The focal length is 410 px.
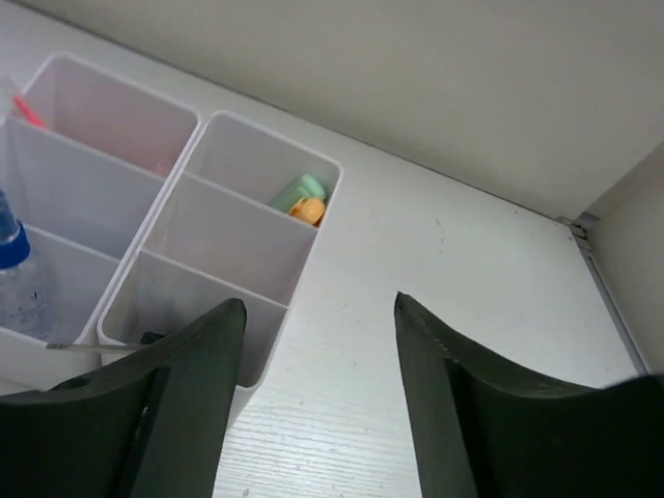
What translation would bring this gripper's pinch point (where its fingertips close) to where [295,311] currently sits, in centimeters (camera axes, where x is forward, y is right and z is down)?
(20.6, -2.9, 3.3)

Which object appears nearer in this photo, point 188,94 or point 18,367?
point 18,367

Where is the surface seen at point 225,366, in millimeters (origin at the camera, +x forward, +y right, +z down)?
(120, -32, 34)

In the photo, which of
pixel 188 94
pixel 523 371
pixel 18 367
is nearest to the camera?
pixel 523 371

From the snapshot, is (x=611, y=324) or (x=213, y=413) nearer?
(x=213, y=413)

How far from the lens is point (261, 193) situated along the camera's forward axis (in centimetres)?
30.6

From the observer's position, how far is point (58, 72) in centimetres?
24.8

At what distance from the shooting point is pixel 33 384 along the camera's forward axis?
0.241 m

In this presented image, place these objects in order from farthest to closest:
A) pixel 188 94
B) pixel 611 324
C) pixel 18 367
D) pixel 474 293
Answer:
pixel 611 324 → pixel 188 94 → pixel 474 293 → pixel 18 367

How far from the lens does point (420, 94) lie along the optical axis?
1.784ft

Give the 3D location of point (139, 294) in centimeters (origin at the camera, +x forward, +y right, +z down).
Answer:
(25.3, -12.1, 2.6)

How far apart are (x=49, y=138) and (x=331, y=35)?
370mm

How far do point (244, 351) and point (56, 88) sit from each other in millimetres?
204

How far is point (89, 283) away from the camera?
0.772 feet

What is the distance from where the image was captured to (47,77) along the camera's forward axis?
24.4 centimetres

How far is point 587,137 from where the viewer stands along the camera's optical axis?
0.570m

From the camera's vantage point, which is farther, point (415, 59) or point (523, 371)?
point (415, 59)

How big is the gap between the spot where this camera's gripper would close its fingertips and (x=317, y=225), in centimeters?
12.7

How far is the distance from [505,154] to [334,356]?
0.427m

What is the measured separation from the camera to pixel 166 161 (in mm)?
257

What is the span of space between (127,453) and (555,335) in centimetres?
50.1

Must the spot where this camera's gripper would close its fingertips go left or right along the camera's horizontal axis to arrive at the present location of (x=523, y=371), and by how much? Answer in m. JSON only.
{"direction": "right", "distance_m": 0.042}

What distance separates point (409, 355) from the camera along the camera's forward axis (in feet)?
0.390

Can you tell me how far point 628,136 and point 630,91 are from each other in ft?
0.229

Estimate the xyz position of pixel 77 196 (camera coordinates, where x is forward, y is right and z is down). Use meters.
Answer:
(0.258, -0.163, -0.035)

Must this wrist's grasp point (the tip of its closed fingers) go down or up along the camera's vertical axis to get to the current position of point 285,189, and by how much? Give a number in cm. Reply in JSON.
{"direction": "up", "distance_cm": 6.4}
